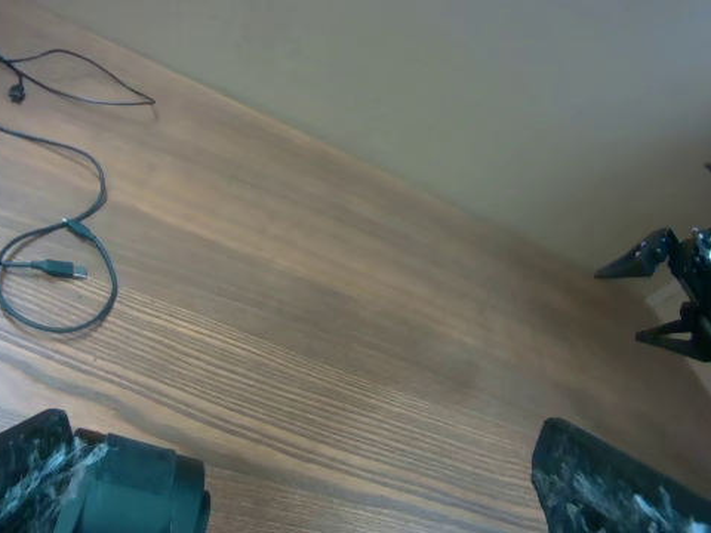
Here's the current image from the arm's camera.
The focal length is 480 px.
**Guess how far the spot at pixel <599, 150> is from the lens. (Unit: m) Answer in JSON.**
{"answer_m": 0.947}

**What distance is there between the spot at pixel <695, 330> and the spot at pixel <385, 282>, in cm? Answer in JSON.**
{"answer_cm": 35.8}

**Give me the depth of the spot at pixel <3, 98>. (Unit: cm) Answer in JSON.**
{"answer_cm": 55.2}

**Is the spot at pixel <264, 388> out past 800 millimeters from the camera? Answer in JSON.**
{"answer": false}

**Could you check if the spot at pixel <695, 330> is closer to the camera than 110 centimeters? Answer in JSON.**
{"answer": true}

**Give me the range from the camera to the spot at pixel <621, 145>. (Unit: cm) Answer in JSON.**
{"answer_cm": 94.4}

